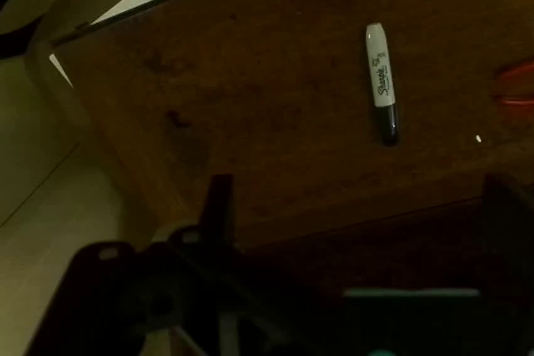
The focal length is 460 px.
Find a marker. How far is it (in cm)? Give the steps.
Pixel: (375, 34)
Edges: (374, 23), (390, 145)
Apparent span = √((390 − 374)² + (145 − 23)²) = 123 px
Actual span ≈ 13.3 cm
Depth = focal length × actual span ÷ apparent span = 460 × 13.3 ÷ 123 = 49.7 cm
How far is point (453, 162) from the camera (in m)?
0.52
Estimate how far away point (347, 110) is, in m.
0.51
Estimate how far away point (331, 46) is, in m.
0.48
